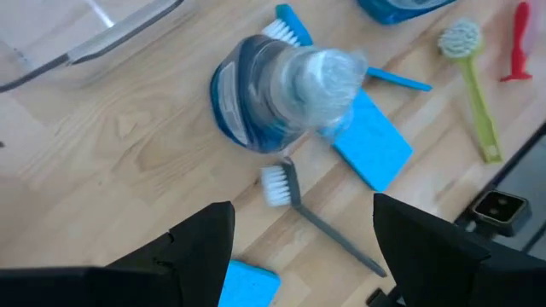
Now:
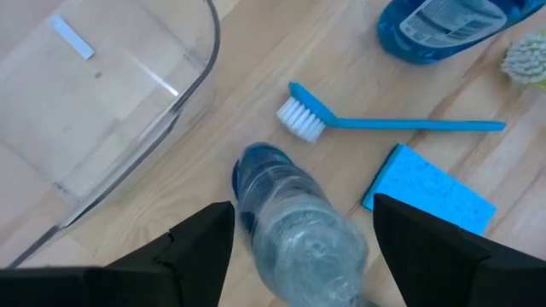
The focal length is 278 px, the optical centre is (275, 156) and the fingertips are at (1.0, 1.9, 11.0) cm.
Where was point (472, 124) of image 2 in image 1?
[411, 81]
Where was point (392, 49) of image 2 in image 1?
[365, 2]
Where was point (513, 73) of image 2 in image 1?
[444, 48]
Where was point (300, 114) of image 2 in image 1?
[284, 34]
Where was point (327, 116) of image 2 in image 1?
[306, 41]
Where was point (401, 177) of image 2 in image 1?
[354, 113]
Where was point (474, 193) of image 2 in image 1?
[401, 136]
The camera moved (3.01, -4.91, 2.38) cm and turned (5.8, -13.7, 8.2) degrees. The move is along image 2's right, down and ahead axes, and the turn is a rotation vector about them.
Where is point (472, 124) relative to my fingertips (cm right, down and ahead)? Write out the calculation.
In image 1: (411, 81)
Lens distortion: small
With the camera's turn undone = (411, 81) rotated by (-5.8, 13.7, -8.2) degrees = (488, 75)
Shift in y = 75 - 124 = -49 px
Pixels from centre = 75 - 156 = -81 px
Depth = (focal length * move down - pixels from centre * move ahead) / shift = (278 * (-4.91) - (-81) * 2.38) / (-49) = (-1364.98 - (-192.78)) / (-49) = -1172.2 / (-49) = 23.9 cm
Right of the camera: about 17.2 cm
Down from the camera: about -2.9 cm
Offset = (right, down, depth) - fingertips = (17.2, -2.9, 23.9) - (1.0, 1.9, 11.0) = (16.2, -4.8, 12.9) cm
Would closing now pinch that exact spot? no
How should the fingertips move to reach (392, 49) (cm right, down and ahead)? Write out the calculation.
In image 1: (365, 2)
Lens distortion: small
With the camera's turn undone = (365, 2) rotated by (-5.8, 13.7, -8.2) degrees = (415, 7)
Shift in y = 7 - 49 = -42 px
Pixels from centre = 7 - 156 = -149 px
Depth = (focal length * move down - pixels from centre * move ahead) / shift = (278 * (-4.91) - (-149) * 2.38) / (-42) = (-1364.98 - (-354.62)) / (-42) = -1010.36 / (-42) = 24.1 cm
Right of the camera: about 10.3 cm
Down from the camera: about -9.4 cm
Offset = (right, down, depth) - fingertips = (10.3, -9.4, 24.1) - (1.0, 1.9, 11.0) = (9.3, -11.3, 13.1) cm
Would closing now pinch that exact spot? no
